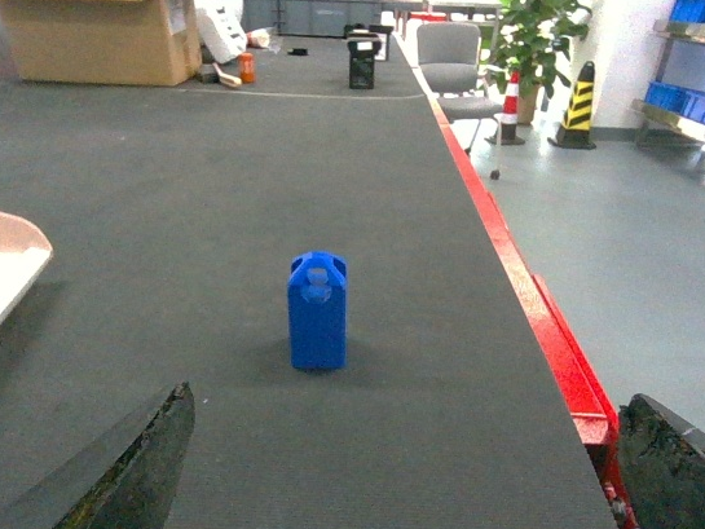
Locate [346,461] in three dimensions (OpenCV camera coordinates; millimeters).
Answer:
(-4, 134, 348)

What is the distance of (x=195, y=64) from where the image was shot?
1.66m

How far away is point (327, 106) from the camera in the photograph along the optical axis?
132.5 centimetres

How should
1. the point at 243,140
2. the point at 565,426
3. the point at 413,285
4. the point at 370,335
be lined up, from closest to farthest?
the point at 565,426 < the point at 370,335 < the point at 413,285 < the point at 243,140

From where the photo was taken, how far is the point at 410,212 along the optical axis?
752 millimetres

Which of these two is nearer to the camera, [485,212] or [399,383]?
[399,383]

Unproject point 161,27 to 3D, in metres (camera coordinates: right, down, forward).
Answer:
(-0.516, -0.639, 1.421)

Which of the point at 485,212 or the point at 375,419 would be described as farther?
the point at 485,212

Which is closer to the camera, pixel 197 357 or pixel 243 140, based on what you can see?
pixel 197 357

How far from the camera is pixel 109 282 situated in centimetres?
54.7

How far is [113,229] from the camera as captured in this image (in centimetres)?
67.1

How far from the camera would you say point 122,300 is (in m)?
0.52

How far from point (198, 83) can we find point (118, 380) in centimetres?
133.3

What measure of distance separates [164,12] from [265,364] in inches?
51.59

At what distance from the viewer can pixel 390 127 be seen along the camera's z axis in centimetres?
116.4

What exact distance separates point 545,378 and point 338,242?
317 mm

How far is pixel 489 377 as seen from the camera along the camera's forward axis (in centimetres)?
42.8

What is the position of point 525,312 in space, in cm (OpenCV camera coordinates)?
(17.7, 4.9, 52.4)

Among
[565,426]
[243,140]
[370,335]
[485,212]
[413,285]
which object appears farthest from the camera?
[243,140]

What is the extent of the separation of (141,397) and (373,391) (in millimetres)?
180

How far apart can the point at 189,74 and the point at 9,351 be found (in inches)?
53.73

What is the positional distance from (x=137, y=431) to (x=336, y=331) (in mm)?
332

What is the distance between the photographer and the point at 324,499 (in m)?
0.32
